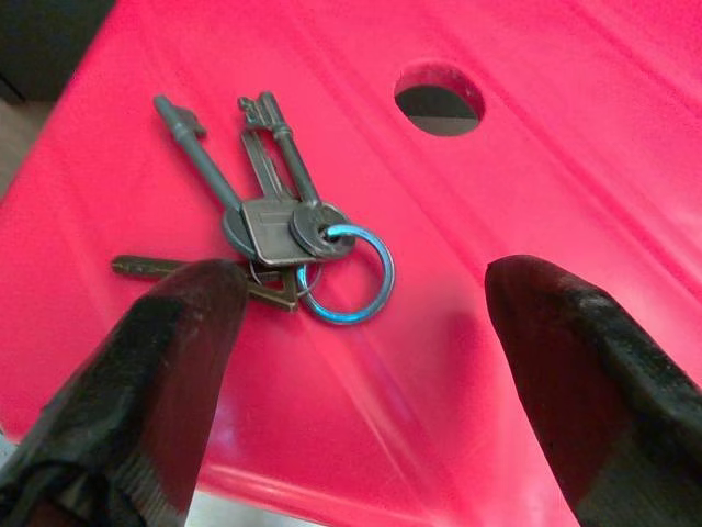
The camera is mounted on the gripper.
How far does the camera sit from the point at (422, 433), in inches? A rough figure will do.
About 4 in from the camera.
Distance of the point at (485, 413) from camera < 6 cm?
No.
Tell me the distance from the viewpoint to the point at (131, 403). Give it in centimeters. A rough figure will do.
I'd say 6 cm.
